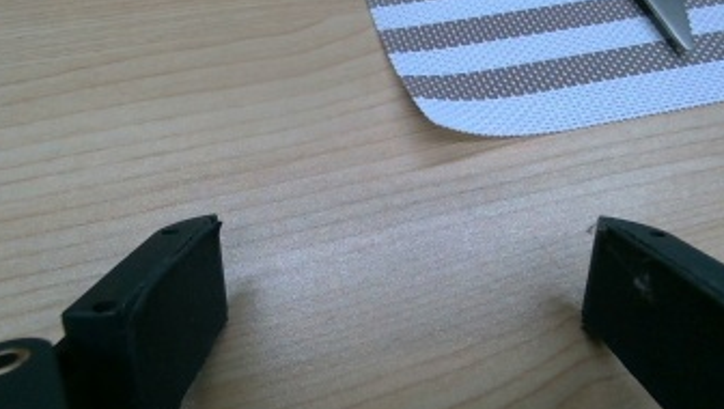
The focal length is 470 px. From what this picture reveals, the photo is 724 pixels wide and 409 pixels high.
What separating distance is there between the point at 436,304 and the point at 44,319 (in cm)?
8.6

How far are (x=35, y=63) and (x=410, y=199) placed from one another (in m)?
0.12

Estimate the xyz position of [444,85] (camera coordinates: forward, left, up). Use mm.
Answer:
(134, -24, 34)

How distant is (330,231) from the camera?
11.2 centimetres

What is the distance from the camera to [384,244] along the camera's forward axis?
11.1 centimetres

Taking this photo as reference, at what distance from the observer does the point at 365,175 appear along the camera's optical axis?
120 mm

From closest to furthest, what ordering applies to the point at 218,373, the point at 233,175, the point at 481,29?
1. the point at 218,373
2. the point at 233,175
3. the point at 481,29

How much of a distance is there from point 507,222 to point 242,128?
7.4cm

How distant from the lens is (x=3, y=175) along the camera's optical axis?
11.9 centimetres

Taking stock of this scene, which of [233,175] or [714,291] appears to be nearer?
[714,291]

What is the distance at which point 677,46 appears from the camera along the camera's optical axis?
14.3 centimetres

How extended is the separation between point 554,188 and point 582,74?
0.136ft

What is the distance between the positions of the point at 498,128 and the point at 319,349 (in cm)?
7.4

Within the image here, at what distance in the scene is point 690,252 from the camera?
0.240 feet

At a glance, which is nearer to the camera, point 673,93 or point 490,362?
point 490,362

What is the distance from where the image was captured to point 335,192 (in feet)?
0.39

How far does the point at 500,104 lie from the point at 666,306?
0.246 ft

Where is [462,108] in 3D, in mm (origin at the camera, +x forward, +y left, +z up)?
(128, -27, 26)

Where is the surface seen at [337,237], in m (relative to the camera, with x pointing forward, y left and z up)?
(0.112, 0.006, -0.008)

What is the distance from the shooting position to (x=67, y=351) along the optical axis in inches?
2.35

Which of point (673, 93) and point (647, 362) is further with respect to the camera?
point (673, 93)

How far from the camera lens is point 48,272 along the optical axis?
0.11m

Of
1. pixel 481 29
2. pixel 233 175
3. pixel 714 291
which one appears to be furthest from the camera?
pixel 481 29
